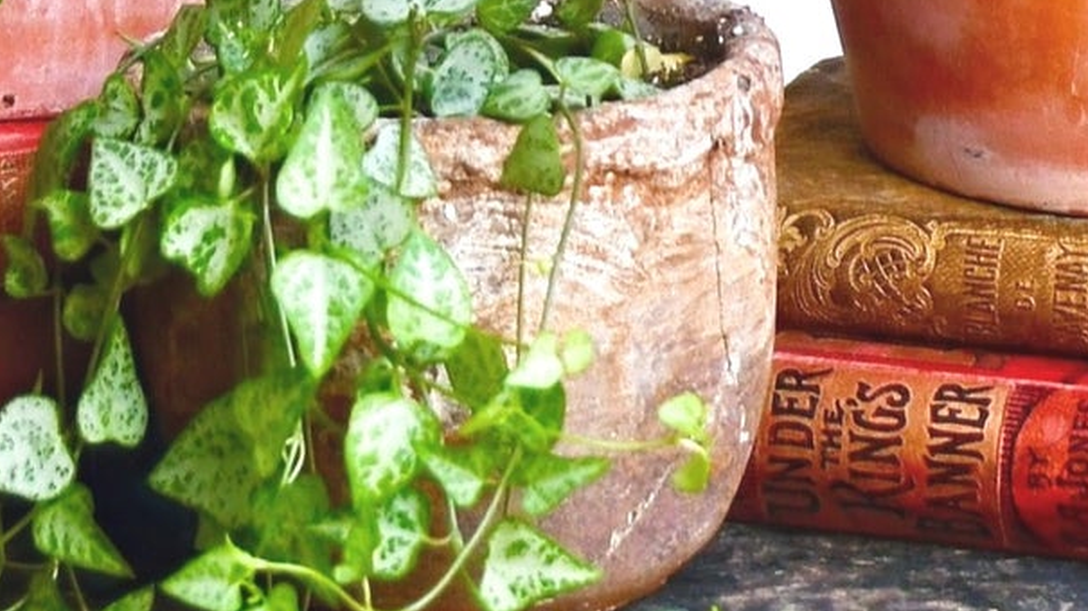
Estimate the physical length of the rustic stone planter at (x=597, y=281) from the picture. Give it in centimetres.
12.1
